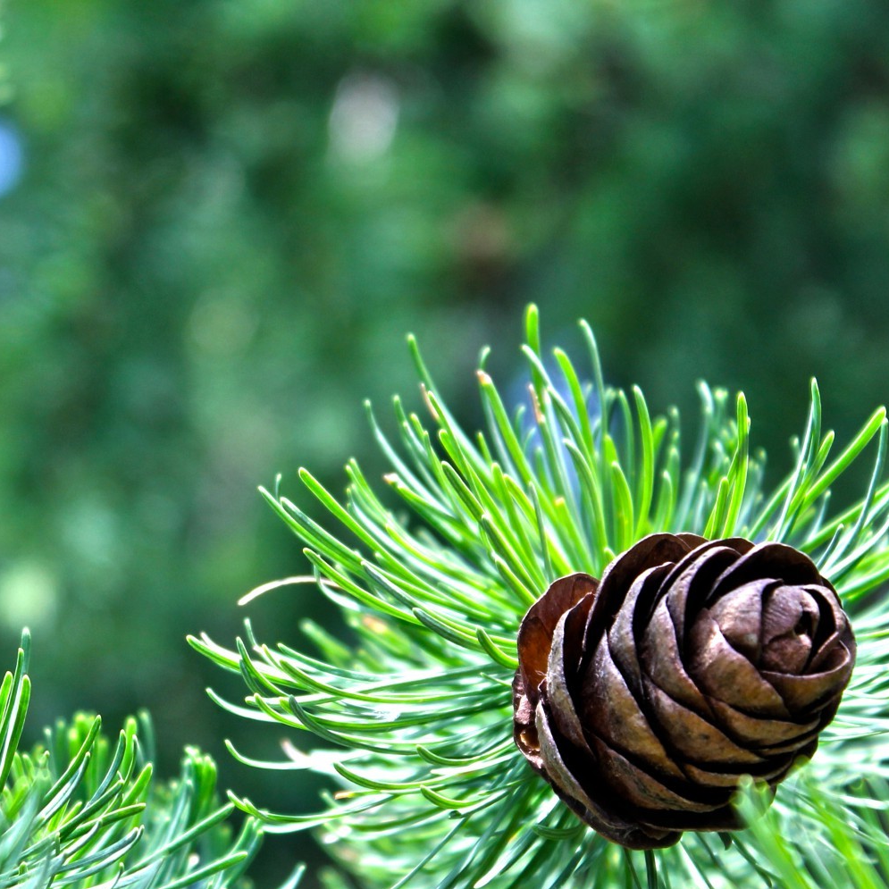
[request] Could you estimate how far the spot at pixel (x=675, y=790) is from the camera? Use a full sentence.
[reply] From the viewpoint of this photo, the spot at pixel (x=675, y=790) is 5.1 inches away.
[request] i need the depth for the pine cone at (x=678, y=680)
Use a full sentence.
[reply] Relative to the camera, the pine cone at (x=678, y=680) sits at a depth of 5.1 inches.
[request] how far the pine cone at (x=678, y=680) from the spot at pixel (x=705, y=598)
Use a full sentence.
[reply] In the real scene, the pine cone at (x=678, y=680) and the spot at pixel (x=705, y=598) are separated by 0.3 inches, point to point.
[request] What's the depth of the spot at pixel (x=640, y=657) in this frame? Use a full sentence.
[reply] In this image, the depth of the spot at pixel (x=640, y=657) is roughly 5.2 inches.
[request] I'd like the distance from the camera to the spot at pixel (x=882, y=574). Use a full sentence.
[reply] The camera is separated from the spot at pixel (x=882, y=574) by 5.9 inches.
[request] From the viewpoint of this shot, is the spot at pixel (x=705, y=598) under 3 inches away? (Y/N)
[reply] N
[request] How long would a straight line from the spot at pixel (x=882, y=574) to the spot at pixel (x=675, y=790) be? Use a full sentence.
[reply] The straight-line distance between the spot at pixel (x=882, y=574) and the spot at pixel (x=675, y=790) is 1.3 inches.
